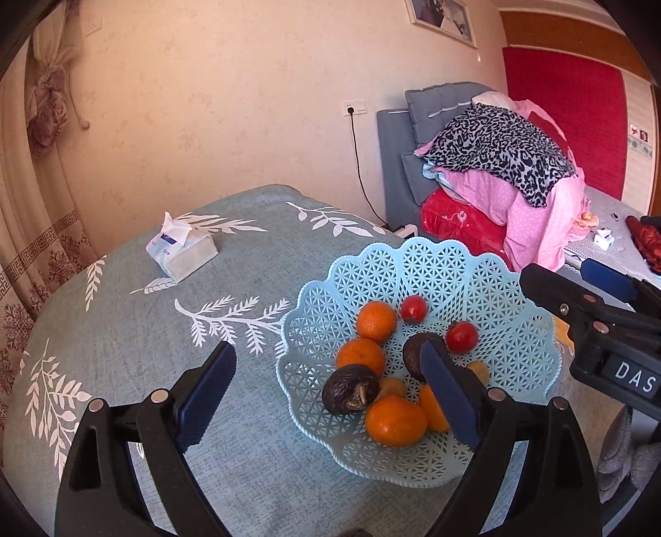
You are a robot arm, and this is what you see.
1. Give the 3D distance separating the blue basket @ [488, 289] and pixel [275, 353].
21.3 cm.
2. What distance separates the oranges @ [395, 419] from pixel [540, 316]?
14.0 cm.
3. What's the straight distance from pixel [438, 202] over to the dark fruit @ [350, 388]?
139.9 cm.
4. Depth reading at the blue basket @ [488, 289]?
20.5 cm.
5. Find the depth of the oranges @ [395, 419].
12.9 cm.
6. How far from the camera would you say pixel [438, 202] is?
131.0 cm.
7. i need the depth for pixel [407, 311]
22.2 cm.
